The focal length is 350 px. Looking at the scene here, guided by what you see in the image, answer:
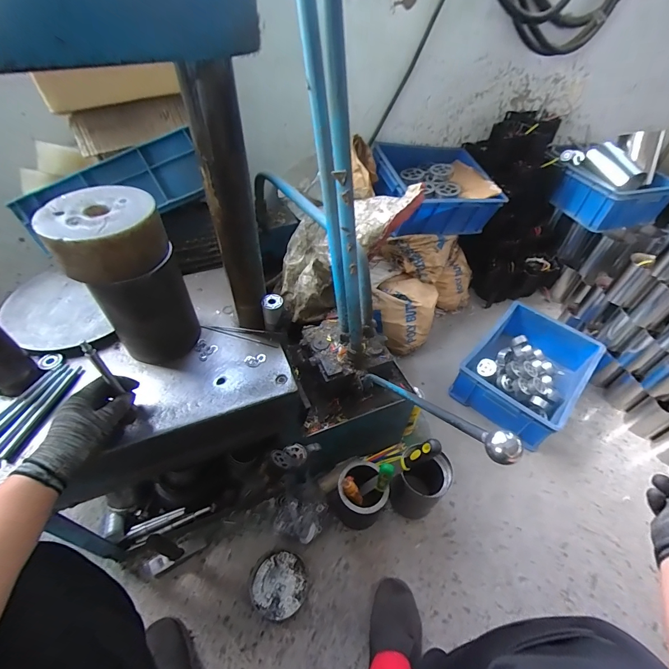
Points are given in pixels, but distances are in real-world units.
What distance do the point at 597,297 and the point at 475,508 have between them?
779 millimetres

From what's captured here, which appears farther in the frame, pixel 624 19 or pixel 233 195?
pixel 624 19

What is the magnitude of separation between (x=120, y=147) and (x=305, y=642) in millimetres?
1081

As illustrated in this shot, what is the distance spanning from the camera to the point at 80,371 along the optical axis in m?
0.60

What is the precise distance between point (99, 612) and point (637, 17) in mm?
2095

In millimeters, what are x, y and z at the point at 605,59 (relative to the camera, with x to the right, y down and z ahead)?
(1013, -1030, 1307)

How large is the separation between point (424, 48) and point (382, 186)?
0.39 meters

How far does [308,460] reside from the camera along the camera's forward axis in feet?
2.68

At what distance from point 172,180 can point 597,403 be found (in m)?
1.35

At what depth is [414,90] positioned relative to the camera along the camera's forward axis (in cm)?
108.0

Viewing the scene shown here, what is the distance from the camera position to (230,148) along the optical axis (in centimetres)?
45.0

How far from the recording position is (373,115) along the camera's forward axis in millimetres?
1057

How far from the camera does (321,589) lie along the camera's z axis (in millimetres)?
761

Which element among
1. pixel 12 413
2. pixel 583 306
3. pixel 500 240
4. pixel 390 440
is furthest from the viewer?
pixel 500 240

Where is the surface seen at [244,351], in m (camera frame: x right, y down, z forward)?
(-0.167, 0.032, 0.646)

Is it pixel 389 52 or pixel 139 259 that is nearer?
pixel 139 259

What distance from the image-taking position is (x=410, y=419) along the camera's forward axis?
3.093 ft

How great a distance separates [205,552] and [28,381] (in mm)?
522

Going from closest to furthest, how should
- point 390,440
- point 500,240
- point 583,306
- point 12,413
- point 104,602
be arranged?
point 104,602 < point 12,413 < point 390,440 < point 583,306 < point 500,240

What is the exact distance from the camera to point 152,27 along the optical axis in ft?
1.07

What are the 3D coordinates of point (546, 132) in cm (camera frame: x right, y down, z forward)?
(70.7, -67.5, 116.8)

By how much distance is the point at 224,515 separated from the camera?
83.5cm

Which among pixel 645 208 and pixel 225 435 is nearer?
pixel 225 435
